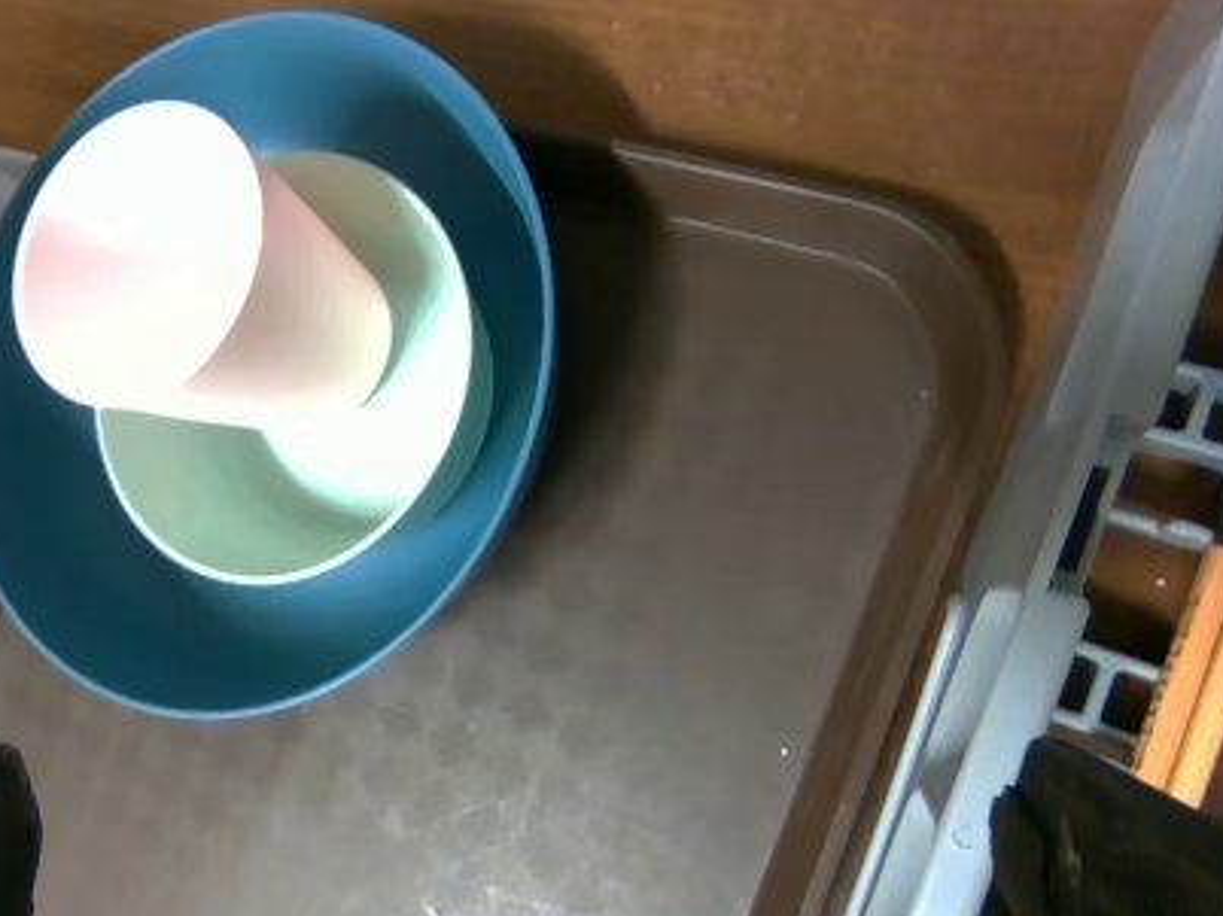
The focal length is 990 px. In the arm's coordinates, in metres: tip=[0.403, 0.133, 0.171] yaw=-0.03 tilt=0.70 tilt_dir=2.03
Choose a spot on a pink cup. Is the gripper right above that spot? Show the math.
Pink cup: at (196, 302)
Going straight down, the gripper lands at: (752, 714)
Error right in the picture ≈ -0.111 m
Error up in the picture ≈ 0.095 m
Picture right, in the arm's axes = (cos(yaw), sin(yaw)) = (cos(-0.03), sin(-0.03)) = (1.000, -0.030)
Picture up, in the arm's axes = (-sin(yaw), cos(yaw)) = (0.030, 1.000)
Move = error right × picture right + error up × picture up = -0.111 × (1.000, -0.030) + 0.095 × (0.030, 1.000) = (-0.108, 0.098) m
New position = tip + move = (0.403, 0.133) + (-0.108, 0.098) = (0.295, 0.231) m
Length of the move = √((-0.108)² + 0.098²) = 0.146 m
Lined up (within 0.02 m)? 0.146 ≥ 0.02, so no
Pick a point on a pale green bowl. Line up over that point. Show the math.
Pale green bowl: at (263, 506)
Going straight down, the gripper lands at: (752, 714)
Error right in the picture ≈ -0.142 m
Error up in the picture ≈ 0.058 m
Picture right, in the arm's axes = (cos(yaw), sin(yaw)) = (cos(-0.03), sin(-0.03)) = (1.000, -0.030)
Picture up, in the arm's axes = (-sin(yaw), cos(yaw)) = (0.030, 1.000)
Move = error right × picture right + error up × picture up = -0.142 × (1.000, -0.030) + 0.058 × (0.030, 1.000) = (-0.140, 0.062) m
New position = tip + move = (0.403, 0.133) + (-0.140, 0.062) = (0.263, 0.195) m
Length of the move = √((-0.140)² + 0.062²) = 0.153 m
Already lined up (within 0.02 m)? 0.153 ≥ 0.02, so no
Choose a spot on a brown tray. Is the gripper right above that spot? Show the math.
Brown tray: at (527, 835)
Going straight down, the gripper lands at: (752, 714)
Error right in the picture ≈ -0.062 m
Error up in the picture ≈ -0.035 m
Picture right, in the arm's axes = (cos(yaw), sin(yaw)) = (cos(-0.03), sin(-0.03)) = (1.000, -0.030)
Picture up, in the arm's axes = (-sin(yaw), cos(yaw)) = (0.030, 1.000)
Move = error right × picture right + error up × picture up = -0.062 × (1.000, -0.030) + (-0.035) × (0.030, 1.000) = (-0.063, -0.033) m
New position = tip + move = (0.403, 0.133) + (-0.063, -0.033) = (0.340, 0.100) m
Length of the move = √((-0.063)² + (-0.033)²) = 0.071 m
Lined up (within 0.02 m)? 0.071 ≥ 0.02, so no
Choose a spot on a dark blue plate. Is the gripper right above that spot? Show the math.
Dark blue plate: at (196, 649)
Going straight down, the gripper lands at: (752, 714)
Error right in the picture ≈ -0.159 m
Error up in the picture ≈ 0.015 m
Picture right, in the arm's axes = (cos(yaw), sin(yaw)) = (cos(-0.03), sin(-0.03)) = (1.000, -0.030)
Picture up, in the arm's axes = (-sin(yaw), cos(yaw)) = (0.030, 1.000)
Move = error right × picture right + error up × picture up = -0.159 × (1.000, -0.030) + 0.015 × (0.030, 1.000) = (-0.159, 0.020) m
New position = tip + move = (0.403, 0.133) + (-0.159, 0.020) = (0.244, 0.153) m
Length of the move = √((-0.159)² + 0.020²) = 0.160 m
Lined up (within 0.02 m)? 0.160 ≥ 0.02, so no
